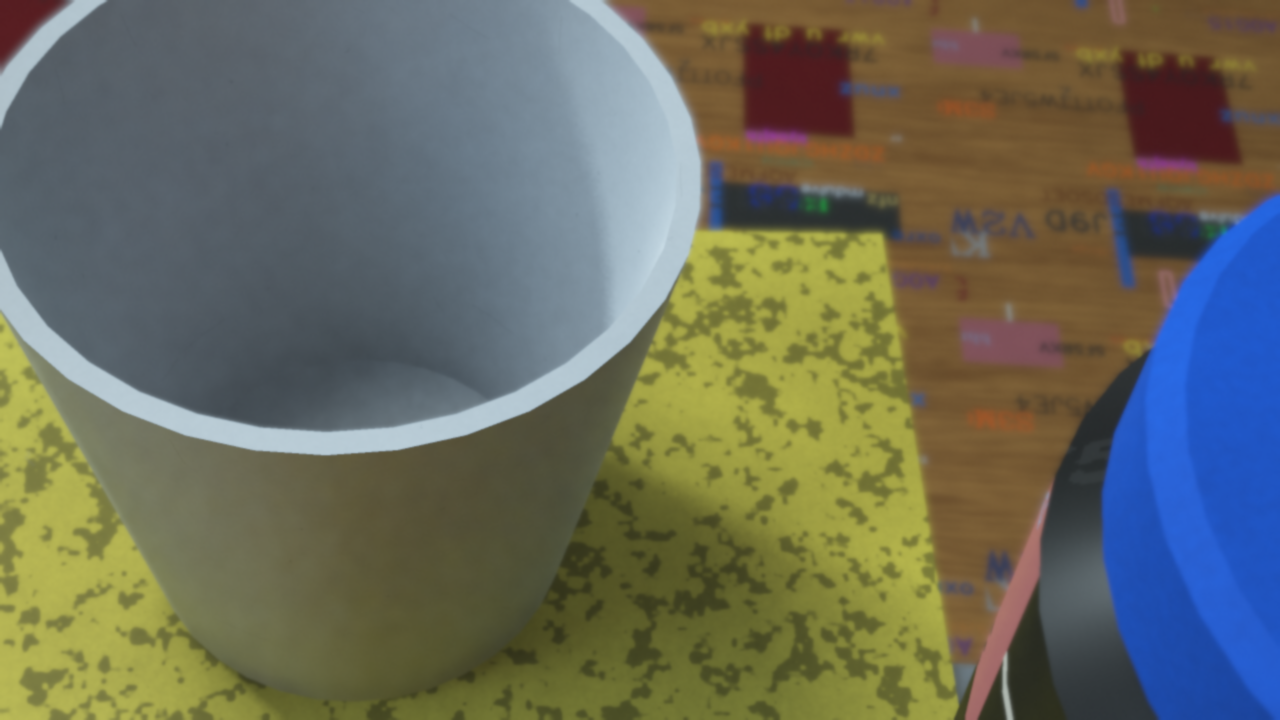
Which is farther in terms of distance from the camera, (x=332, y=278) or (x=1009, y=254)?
(x=1009, y=254)

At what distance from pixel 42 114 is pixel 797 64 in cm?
117.3

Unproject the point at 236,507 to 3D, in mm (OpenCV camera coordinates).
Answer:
(-46, 17, 228)

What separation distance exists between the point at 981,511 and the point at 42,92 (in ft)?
3.19

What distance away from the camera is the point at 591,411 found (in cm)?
23.4

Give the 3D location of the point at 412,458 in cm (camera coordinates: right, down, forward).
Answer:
(-2.5, 1.1, 21.7)

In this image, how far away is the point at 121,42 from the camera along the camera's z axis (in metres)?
0.26

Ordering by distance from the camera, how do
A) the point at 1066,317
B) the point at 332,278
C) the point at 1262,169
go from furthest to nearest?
the point at 1262,169 → the point at 1066,317 → the point at 332,278

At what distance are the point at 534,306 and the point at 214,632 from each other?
6.5 cm

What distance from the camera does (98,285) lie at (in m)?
0.27

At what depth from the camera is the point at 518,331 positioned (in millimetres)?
299

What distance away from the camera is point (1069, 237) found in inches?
51.70

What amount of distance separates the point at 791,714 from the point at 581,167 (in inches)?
3.27

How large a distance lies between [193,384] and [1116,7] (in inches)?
49.50

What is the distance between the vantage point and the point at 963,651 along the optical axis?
111.3cm

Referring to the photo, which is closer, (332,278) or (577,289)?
(577,289)

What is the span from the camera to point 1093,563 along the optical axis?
0.14 metres

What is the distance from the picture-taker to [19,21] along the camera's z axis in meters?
1.36

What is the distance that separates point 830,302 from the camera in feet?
1.10

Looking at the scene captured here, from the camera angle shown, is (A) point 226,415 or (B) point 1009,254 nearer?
(A) point 226,415

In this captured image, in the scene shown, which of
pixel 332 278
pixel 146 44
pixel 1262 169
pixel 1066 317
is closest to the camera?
pixel 146 44

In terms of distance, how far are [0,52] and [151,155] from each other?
3.755 feet

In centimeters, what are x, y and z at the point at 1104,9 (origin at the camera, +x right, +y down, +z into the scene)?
(33.5, -25.3, 145.5)
